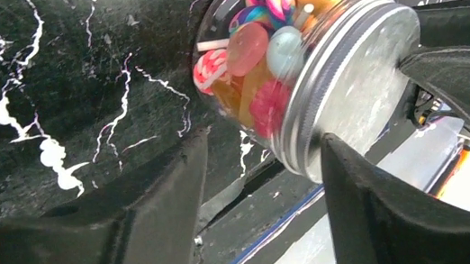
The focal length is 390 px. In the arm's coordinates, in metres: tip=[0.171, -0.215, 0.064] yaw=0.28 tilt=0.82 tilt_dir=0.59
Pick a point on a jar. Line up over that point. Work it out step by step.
Jar: pixel (304, 40)
Where the gripper would land: (259, 138)
Gap right in the image: about 0.021 m
Gap up in the image: about 0.036 m
Image right, in the arm's axes = (cos(yaw), sin(yaw)) = (cos(0.28), sin(0.28)) = (0.961, 0.276)
Image up, in the arm's axes = (-sin(yaw), cos(yaw)) = (-0.276, 0.961)
Move = gap right * image right + gap up * image up = 0.021 * (0.961, 0.276) + 0.036 * (-0.276, 0.961) = (0.010, 0.040) m
New position = tip + move = (0.171, -0.215) + (0.010, 0.040) = (0.181, -0.175) m
Distance to move = sqrt(0.010^2 + 0.040^2) = 0.041 m
Lined up already (within 0.02 m)? 0.041 >= 0.02, so no
